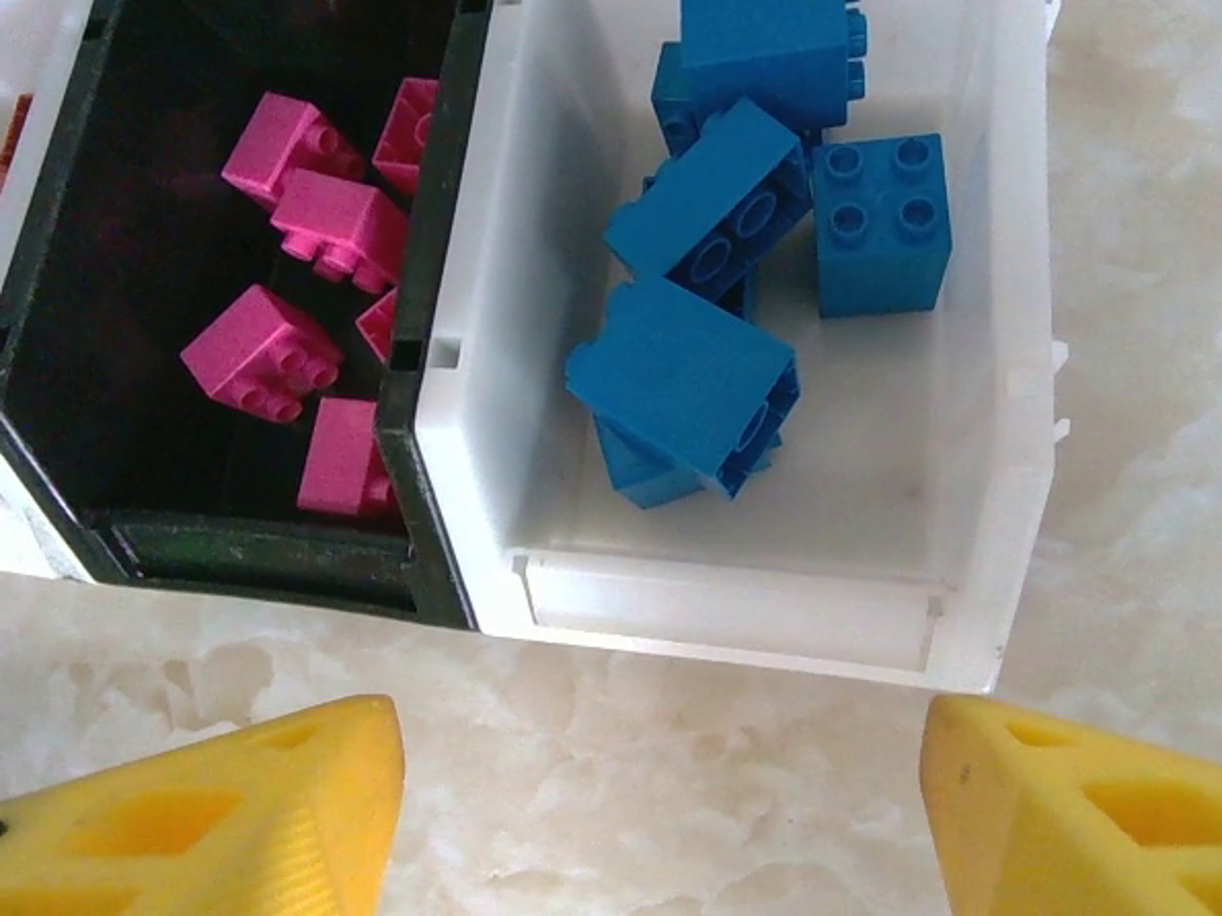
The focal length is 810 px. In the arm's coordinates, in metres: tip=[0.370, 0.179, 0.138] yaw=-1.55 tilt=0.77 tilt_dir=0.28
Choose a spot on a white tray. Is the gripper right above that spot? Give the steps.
White tray: pixel (717, 604)
Spot straight below the gripper: (775, 700)
Offset right in the image ≈ -0.008 m
Offset up in the image ≈ 0.022 m
Image right, in the arm's axes = (cos(yaw), sin(yaw)) = (cos(-1.55), sin(-1.55)) = (0.021, -1.000)
Image up, in the arm's axes = (-sin(yaw), cos(yaw)) = (1.000, 0.021)
Move = offset right × image right + offset up × image up = -0.008 × (0.021, -1.000) + 0.022 × (1.000, 0.021) = (0.022, 0.008) m
Target = tip + move = (0.370, 0.179) + (0.022, 0.008) = (0.392, 0.187) m
Distance to move = √(0.022² + 0.008²) = 0.023 m
Lined up (within 0.02 m)? 0.023 ≥ 0.02, so no
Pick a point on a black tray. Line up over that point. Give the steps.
Black tray: pixel (247, 557)
Spot straight below the gripper: (775, 700)
Offset right in the image ≈ -0.132 m
Offset up in the image ≈ 0.037 m
Image right, in the arm's axes = (cos(yaw), sin(yaw)) = (cos(-1.55), sin(-1.55)) = (0.021, -1.000)
Image up, in the arm's axes = (-sin(yaw), cos(yaw)) = (1.000, 0.021)
Move = offset right × image right + offset up × image up = -0.132 × (0.021, -1.000) + 0.037 × (1.000, 0.021) = (0.034, 0.133) m
Target = tip + move = (0.370, 0.179) + (0.034, 0.133) = (0.404, 0.312) m
Distance to move = √(0.034² + 0.133²) = 0.137 m
Lined up before the move (within 0.02 m)? 0.137 ≥ 0.02, so no
